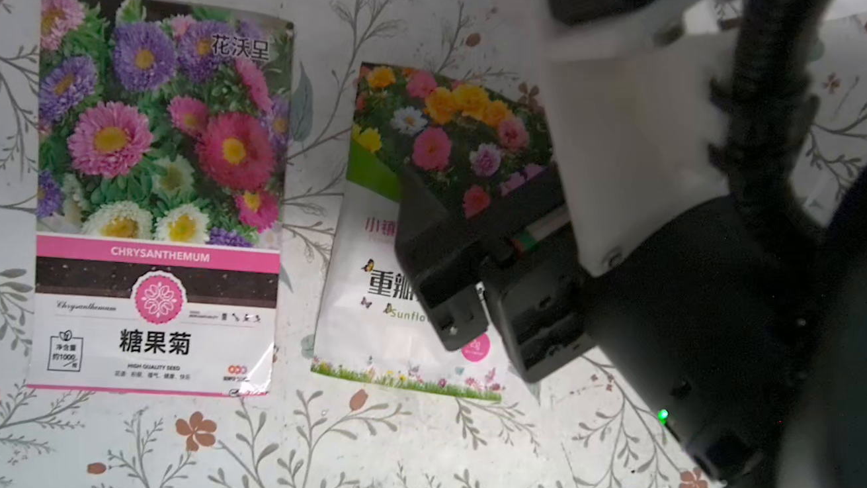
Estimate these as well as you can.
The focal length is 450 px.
Is the chrysanthemum packet located at (164, 81) over 20 centimeters across?
(A) Yes
(B) No
-> (B)
From the camera's view, to reach the chrysanthemum packet located at (164, 81), which way must the sunflower packet located at (432, 125) travel horizontally?
(A) left
(B) right
-> (A)
